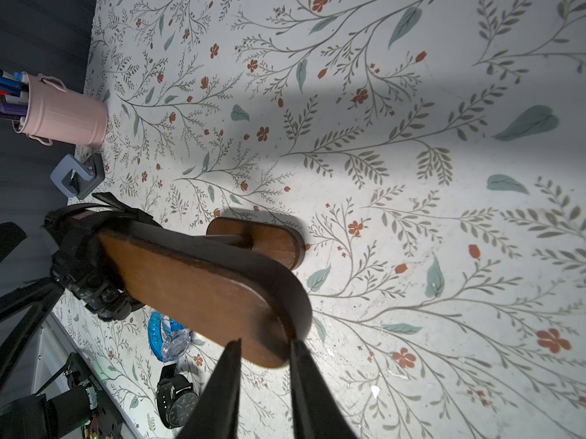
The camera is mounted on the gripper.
Would you say the black watch at [176, 397] is left or right of the gripper? Answer in a sentence.
=> The black watch at [176, 397] lies to the gripper's left.
fingertips to the black watch at [176, 397], forward component along the approach axis only? Answer in a sentence.
=> Along the gripper's pointing direction, the black watch at [176, 397] lies ahead of the fingertips by 4.6 in.
